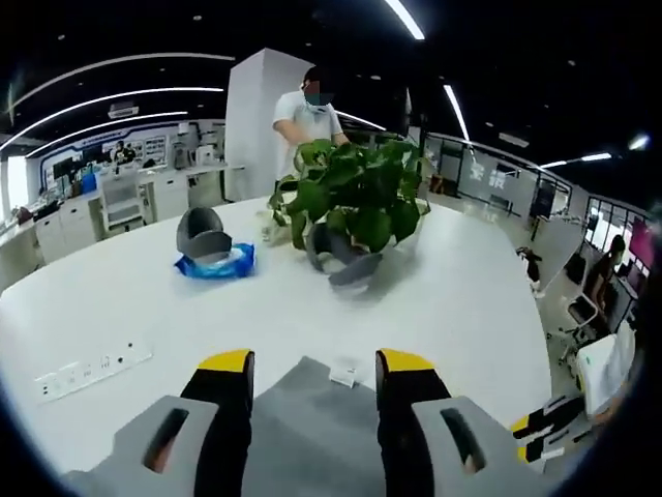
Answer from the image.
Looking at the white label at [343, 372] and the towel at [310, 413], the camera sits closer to the towel.
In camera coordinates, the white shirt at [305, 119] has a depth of 120.0 cm.
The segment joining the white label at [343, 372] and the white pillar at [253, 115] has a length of 322.2 cm.
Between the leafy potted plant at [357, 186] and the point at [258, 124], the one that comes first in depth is the leafy potted plant at [357, 186].
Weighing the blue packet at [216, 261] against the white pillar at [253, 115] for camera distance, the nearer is the blue packet.
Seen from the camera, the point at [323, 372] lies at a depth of 24.8 cm.
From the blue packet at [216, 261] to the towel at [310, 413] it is 32.3 cm.
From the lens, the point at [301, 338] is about 29.9 cm away.
